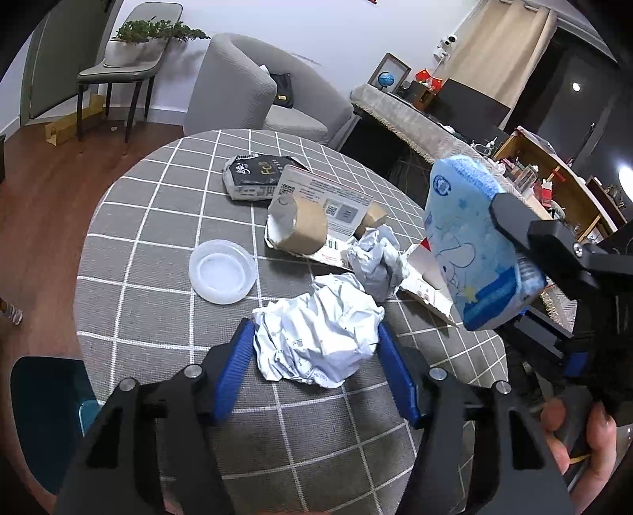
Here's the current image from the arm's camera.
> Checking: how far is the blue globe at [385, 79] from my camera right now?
It's 124.6 centimeters away.
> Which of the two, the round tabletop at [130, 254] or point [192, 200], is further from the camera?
It would be point [192, 200].
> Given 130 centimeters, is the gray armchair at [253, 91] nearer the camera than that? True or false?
true
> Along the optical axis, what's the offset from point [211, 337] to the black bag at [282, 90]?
By about 95.3 centimeters.
